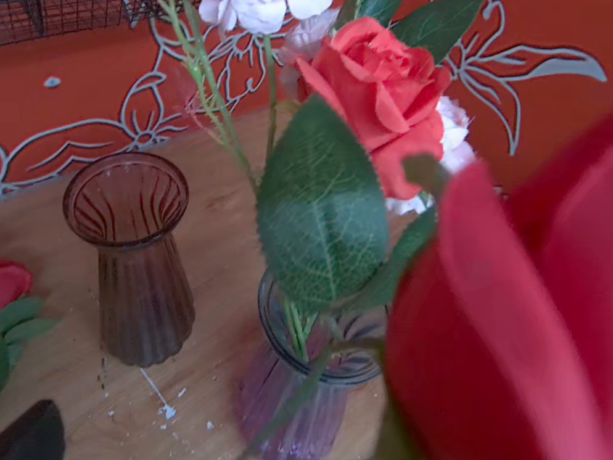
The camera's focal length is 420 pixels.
**Compute the x-y correction (tool frame, no approach) needed to point the gripper at the red rose seen at column 377, row 79. I need it in m.**
right 0.049; up 0.046

**How far are the pincers' tips from the brown vase seen at column 126, row 198 (m)? Just the number.**
0.312

**would 0.047 m of forward travel leave the gripper short of the red rose seen at column 377, row 79
Reply YES or NO.**
YES.

